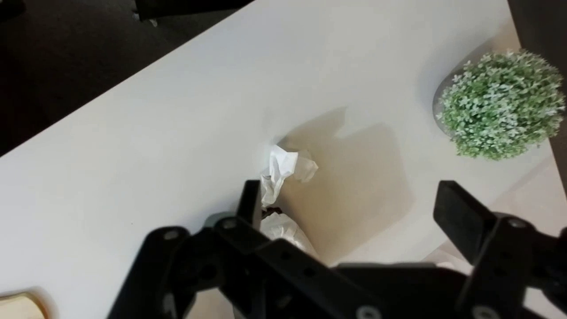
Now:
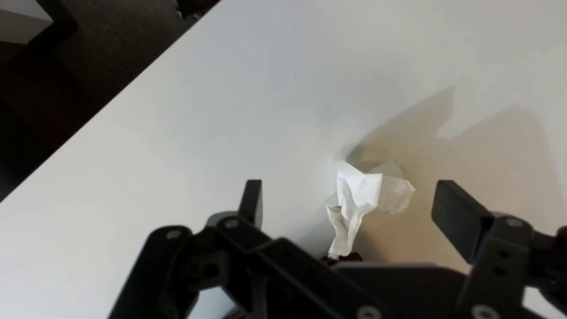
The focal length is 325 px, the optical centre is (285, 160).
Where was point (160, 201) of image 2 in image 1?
[141, 162]
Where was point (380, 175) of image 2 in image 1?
[296, 153]
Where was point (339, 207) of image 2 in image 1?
[270, 176]
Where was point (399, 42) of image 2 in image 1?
[315, 74]
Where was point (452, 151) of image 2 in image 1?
[342, 147]
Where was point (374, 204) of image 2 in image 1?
[292, 172]
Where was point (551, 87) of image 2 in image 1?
[400, 114]
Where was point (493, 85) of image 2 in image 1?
[368, 108]
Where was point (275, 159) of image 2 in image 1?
[229, 140]
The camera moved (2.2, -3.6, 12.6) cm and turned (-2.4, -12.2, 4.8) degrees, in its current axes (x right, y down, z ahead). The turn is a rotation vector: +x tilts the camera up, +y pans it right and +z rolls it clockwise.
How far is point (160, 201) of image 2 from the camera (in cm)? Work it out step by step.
Match in image 1: (141, 162)
Lens distortion: small
With the camera's turn undone = (141, 162) rotated by (2.4, 12.2, -4.8) degrees = (218, 157)
Shift in x = 218 - 160 = 58 px
Pixels from centre = 218 - 285 = -67 px
Depth = (focal length * move right - pixels from centre * move ahead) / shift = (325 * 2.2 - (-67) * 12.6) / 58 = (715 - (-844.2)) / 58 = 1559.2 / 58 = 26.9 cm
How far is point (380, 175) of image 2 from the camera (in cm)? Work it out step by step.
Match in image 1: (296, 153)
Lens distortion: small
With the camera's turn undone = (296, 153) rotated by (2.4, 12.2, -4.8) degrees = (366, 135)
Shift in y = 135 - 175 = -40 px
Pixels from centre = 135 - 160 = -25 px
Depth = (focal length * move down - pixels from centre * move ahead) / shift = (325 * (-3.6) - (-25) * 12.6) / (-40) = (-1170 - (-315)) / (-40) = -855 / (-40) = 21.4 cm
